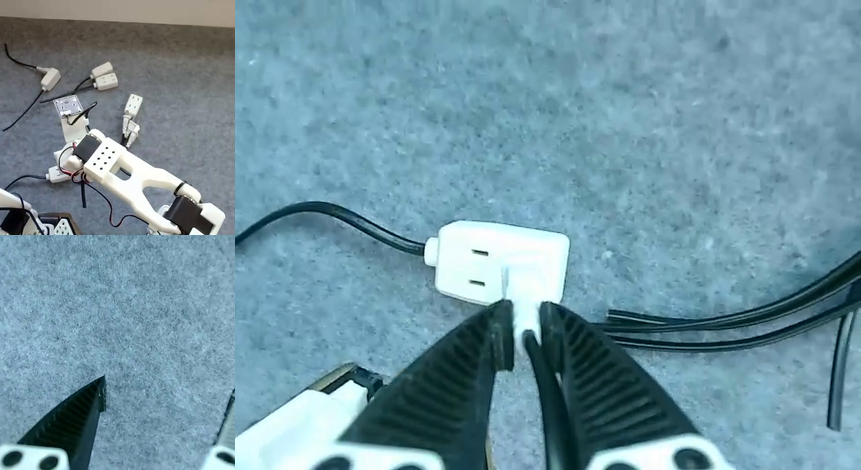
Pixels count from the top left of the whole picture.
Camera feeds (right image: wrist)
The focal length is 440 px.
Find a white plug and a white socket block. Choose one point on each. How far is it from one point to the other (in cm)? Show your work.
White plug: at (529, 288), depth ≈ 14.0 cm
White socket block: at (491, 256), depth ≈ 16.6 cm
Difference in the image plane ≈ 1.8 cm
Depth difference = 16.6 − 14.0 = 2.6 cm
Distance = √(difference in the image plane² + depth difference²) = √(1.8² + 2.6²) = 3.2 cm
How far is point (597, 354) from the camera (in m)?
0.103
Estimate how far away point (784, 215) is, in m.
0.161
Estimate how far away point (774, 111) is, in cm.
15.5
